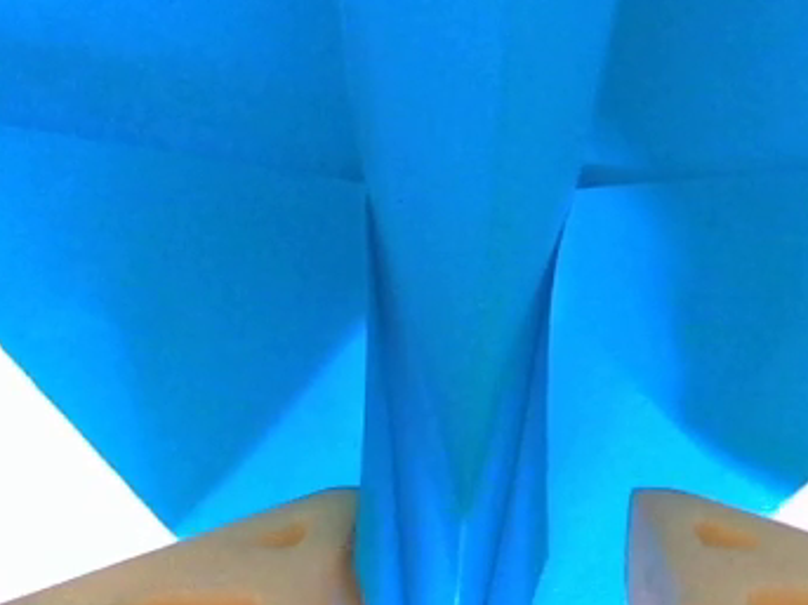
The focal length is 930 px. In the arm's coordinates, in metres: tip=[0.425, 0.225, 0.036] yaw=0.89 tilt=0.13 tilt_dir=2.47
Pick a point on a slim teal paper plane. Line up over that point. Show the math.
Slim teal paper plane: pixel (484, 67)
Where the gripper would land: (501, 401)
Offset right in the picture ≈ -0.002 m
Offset up in the picture ≈ 0.046 m
Picture right, in the arm's axes = (cos(yaw), sin(yaw)) = (cos(0.89), sin(0.89)) = (0.629, 0.777)
Picture up, in the arm's axes = (-sin(yaw), cos(yaw)) = (-0.777, 0.629)
Move = offset right × picture right + offset up × picture up = -0.002 × (0.629, 0.777) + 0.046 × (-0.777, 0.629) = (-0.037, 0.027) m
New position = tip + move = (0.425, 0.225) + (-0.037, 0.027) = (0.388, 0.252) m
Distance to move = √((-0.037)² + 0.027²) = 0.046 m
Already lined up (within 0.02 m)? 0.046 ≥ 0.02, so no
